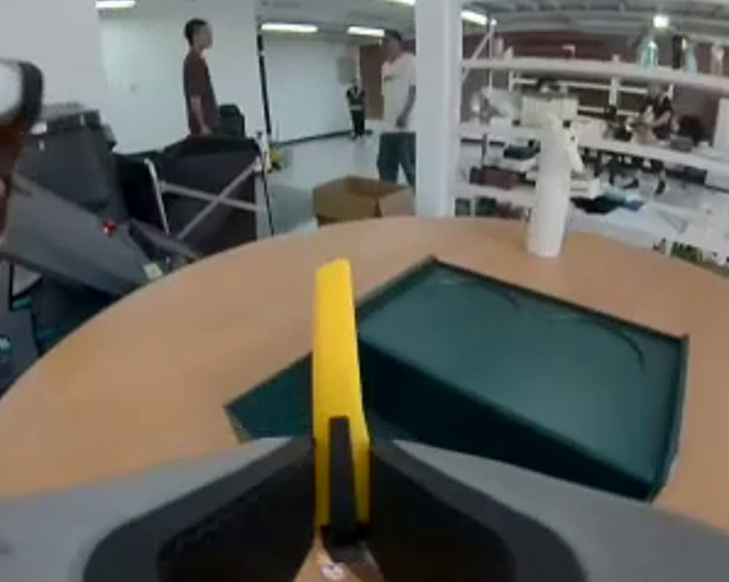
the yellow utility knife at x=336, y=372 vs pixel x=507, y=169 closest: The yellow utility knife at x=336, y=372.
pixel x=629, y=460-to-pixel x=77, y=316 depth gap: 0.36 m.
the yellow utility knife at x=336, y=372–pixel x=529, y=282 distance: 0.43 m.
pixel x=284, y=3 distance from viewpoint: 3.89 m.
